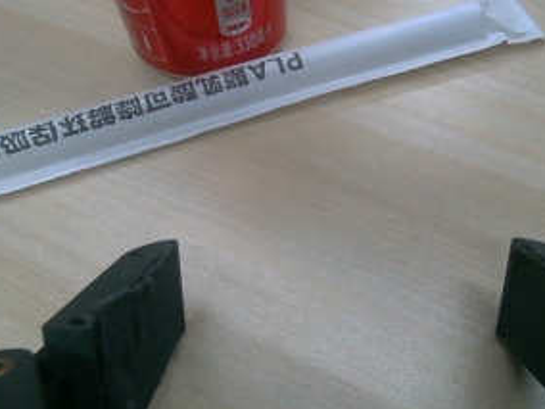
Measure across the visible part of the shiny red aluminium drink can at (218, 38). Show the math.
True span ≈ 4.9 cm
Opposite edges: (131, 38), (281, 38)
Span in pixels = 281 − 131 = 150 px
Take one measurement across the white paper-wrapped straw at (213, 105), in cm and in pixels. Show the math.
True span ≈ 1.5 cm
Opposite edges: (205, 75), (219, 125)
Span in pixels = √((219 − 205)² + (125 − 75)²) = 52 px
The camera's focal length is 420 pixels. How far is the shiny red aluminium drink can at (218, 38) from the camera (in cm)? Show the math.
Depth = focal length × true span / span in pixels = 420 × 4.9 / 150 = 13.7 cm
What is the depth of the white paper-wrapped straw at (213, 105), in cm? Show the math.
Depth = focal length × true span / span in pixels = 420 × 1.5 / 52 = 12.1 cm
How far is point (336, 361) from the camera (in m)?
0.10
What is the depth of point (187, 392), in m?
0.10
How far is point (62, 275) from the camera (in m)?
0.11
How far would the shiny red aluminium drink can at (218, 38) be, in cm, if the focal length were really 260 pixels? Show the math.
Depth = focal length × true span / span in pixels = 260 × 4.9 / 150 = 8.5 cm
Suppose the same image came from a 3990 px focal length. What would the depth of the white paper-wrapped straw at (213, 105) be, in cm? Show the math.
Depth = focal length × true span / span in pixels = 3990 × 1.5 / 52 = 115.1 cm
